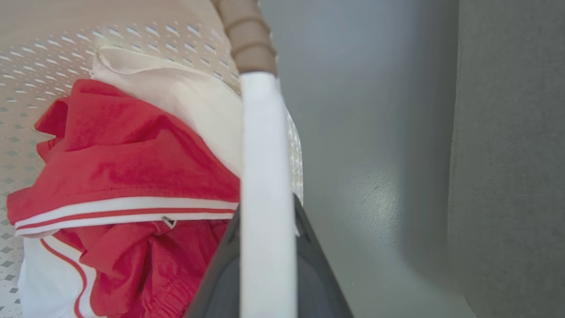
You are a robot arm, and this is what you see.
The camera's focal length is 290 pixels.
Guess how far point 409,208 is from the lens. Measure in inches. 12.1 inches
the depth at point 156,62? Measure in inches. 6.5 inches
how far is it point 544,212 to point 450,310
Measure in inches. 8.2 inches
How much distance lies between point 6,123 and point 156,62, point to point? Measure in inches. 6.1 inches
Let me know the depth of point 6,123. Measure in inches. 8.0 inches
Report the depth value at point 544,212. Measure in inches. 6.1 inches
